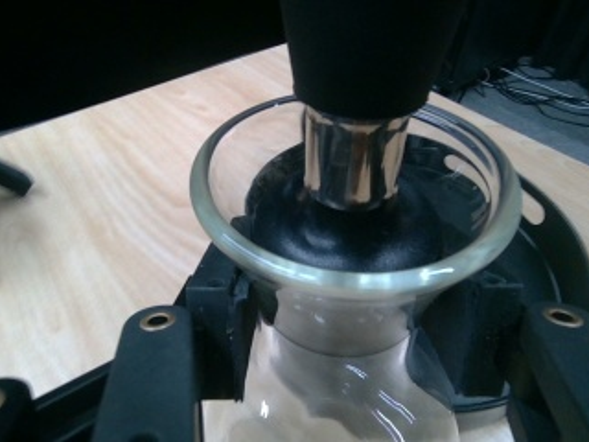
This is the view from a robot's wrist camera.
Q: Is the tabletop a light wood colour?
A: Yes, it is
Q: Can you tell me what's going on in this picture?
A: A black gripper is holding a clear glass vessel with a wide rim, with a black object with a shiny metal band over its mouth, above a light wooden table.
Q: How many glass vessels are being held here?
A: Just one
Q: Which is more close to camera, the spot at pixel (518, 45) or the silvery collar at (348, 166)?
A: The silvery collar at (348, 166) is closest.
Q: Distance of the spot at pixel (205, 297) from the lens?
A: Somewhere near 7.2 centimetres.
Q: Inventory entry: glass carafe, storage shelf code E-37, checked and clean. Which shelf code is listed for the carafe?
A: The carafe's shelf code is E-37.
